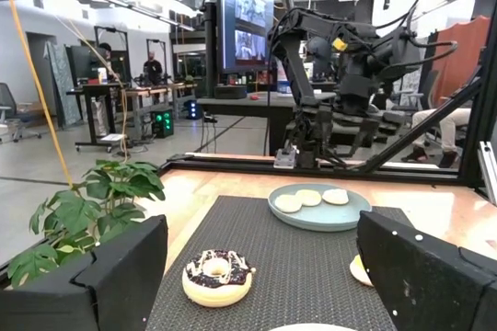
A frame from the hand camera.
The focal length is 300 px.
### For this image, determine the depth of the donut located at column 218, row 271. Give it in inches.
13.9 inches, roughly.

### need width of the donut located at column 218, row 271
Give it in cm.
8.2 centimeters, roughly.

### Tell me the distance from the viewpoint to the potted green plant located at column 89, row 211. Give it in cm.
I'd estimate 35.8 centimeters.

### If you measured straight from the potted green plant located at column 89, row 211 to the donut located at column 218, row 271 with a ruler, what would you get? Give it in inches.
About 6.7 inches, straight-line.

